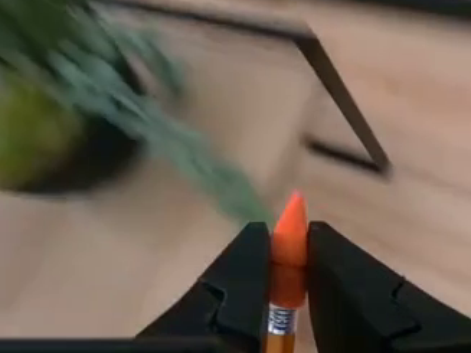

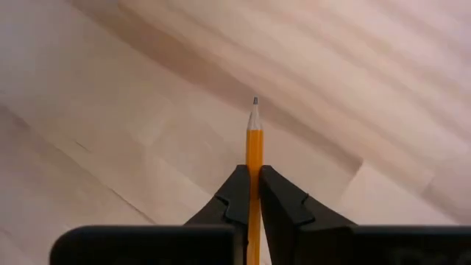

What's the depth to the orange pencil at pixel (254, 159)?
The camera is 4.2 inches from the orange pencil at pixel (254, 159).
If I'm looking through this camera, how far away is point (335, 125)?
Estimated at 7.6 inches.
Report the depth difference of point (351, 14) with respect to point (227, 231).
Point (351, 14) sits 6.4 inches further back.
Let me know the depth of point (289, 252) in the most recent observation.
Roughly 2.7 inches.
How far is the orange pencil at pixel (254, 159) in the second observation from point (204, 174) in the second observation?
4.0 inches or so.
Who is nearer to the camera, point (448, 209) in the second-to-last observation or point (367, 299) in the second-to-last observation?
Point (367, 299) in the second-to-last observation.
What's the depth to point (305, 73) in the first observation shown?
I'd estimate 9.4 inches.
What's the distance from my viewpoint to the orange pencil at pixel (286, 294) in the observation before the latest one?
The depth is 3.9 inches.
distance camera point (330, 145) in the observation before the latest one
Maybe 15.1 inches.
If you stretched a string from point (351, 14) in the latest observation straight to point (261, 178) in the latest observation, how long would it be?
The distance is about 7.0 inches.
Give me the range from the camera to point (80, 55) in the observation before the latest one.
I'd estimate 8.8 inches.
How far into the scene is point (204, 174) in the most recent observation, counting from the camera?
Depth: 7.8 inches.
